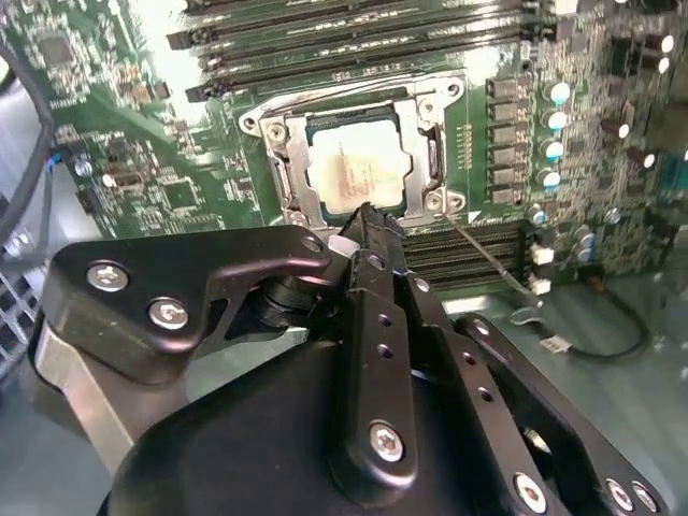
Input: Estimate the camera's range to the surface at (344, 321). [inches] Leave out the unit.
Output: 3.7
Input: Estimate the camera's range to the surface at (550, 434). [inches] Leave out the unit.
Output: 3.7
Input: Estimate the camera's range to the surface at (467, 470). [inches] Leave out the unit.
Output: 2.8
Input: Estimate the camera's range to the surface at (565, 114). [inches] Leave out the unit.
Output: 7.4
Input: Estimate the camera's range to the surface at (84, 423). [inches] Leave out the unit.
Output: 2.7
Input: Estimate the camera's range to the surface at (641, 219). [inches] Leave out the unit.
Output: 8.8
